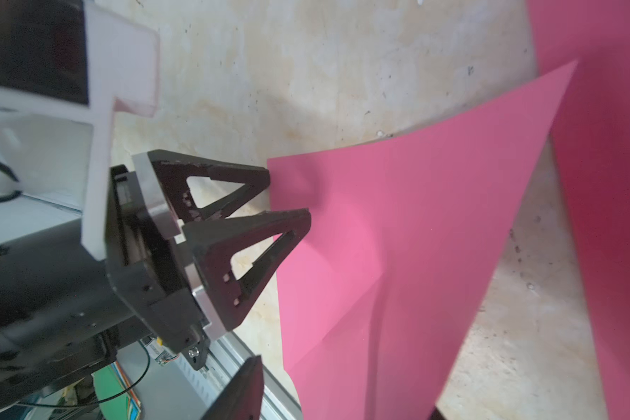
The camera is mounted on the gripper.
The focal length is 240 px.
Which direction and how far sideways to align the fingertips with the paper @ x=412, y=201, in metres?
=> Right by 0.053 metres
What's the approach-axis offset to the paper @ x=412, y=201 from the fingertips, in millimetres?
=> 74 millimetres
